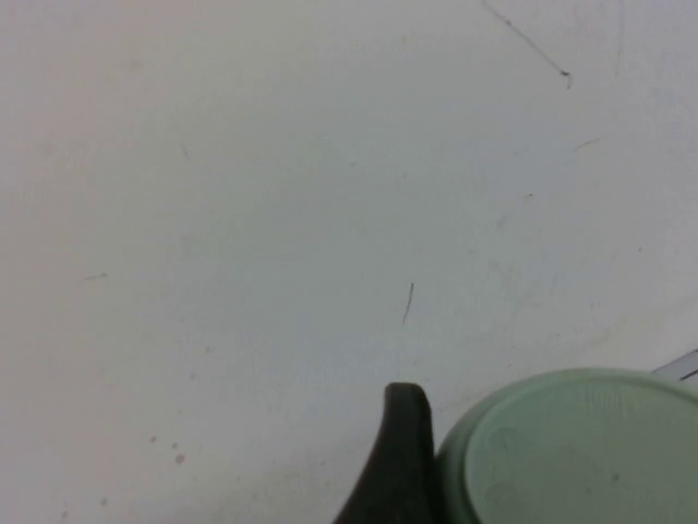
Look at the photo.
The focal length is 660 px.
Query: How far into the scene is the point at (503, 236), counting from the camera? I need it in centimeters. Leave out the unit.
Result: 39.4
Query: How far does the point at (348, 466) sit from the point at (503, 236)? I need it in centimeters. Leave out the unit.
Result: 17.8
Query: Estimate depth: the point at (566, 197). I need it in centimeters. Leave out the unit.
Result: 39.8
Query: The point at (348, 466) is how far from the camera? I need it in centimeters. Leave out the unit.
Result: 43.2
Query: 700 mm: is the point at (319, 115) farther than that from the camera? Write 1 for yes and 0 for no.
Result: 0
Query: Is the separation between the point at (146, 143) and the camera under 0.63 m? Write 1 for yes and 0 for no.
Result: 1
